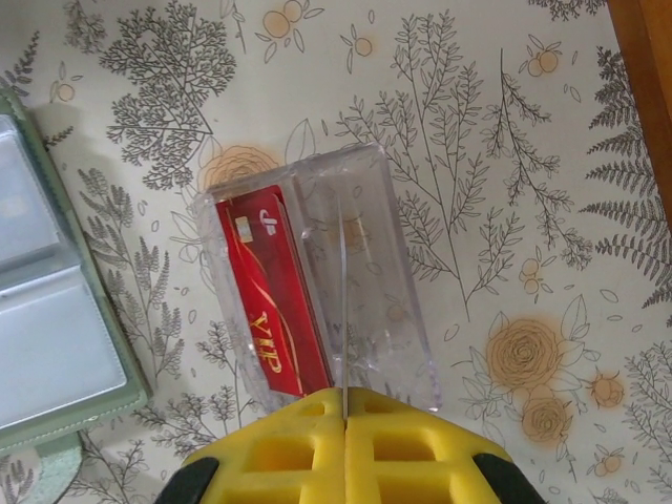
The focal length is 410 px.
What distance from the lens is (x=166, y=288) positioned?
0.202m

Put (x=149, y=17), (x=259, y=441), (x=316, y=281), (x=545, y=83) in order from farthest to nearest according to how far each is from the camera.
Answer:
(x=545, y=83) > (x=149, y=17) > (x=316, y=281) > (x=259, y=441)

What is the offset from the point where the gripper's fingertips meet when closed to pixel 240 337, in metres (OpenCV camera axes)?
(-0.051, 0.008, 0.114)

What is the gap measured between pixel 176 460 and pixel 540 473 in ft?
0.664

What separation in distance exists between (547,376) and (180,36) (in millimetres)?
257

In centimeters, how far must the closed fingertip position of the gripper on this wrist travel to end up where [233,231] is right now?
10.7

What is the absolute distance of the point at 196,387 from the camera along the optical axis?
20.9 centimetres

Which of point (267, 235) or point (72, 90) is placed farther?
point (72, 90)

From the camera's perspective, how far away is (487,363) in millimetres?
222

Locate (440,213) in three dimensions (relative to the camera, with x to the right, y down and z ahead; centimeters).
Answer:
(5.2, -1.9, 21.0)

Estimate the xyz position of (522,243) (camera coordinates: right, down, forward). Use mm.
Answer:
(97, -5, 216)

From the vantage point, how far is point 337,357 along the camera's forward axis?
162mm

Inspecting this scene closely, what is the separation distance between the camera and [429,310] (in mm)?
215

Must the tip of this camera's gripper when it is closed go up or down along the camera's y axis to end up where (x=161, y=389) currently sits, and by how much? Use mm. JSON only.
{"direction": "down", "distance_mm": 34}

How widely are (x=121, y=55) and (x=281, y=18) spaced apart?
0.250ft

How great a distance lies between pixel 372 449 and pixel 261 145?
16.2 centimetres

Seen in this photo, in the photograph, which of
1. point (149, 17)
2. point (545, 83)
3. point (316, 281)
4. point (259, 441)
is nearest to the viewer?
point (259, 441)

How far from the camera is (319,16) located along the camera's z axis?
193 mm

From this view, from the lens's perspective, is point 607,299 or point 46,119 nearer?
point 46,119

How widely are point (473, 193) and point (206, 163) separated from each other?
0.134 metres

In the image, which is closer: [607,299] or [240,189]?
[240,189]

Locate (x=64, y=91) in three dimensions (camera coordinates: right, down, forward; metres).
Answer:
(-0.127, -0.074, 0.187)

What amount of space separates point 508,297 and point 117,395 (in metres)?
0.206

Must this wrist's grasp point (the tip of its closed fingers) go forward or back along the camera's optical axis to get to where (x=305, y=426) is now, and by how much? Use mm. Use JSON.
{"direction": "back", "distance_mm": 21}

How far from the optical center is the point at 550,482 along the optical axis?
23.5 centimetres

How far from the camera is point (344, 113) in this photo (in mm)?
200

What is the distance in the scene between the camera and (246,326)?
20.7cm
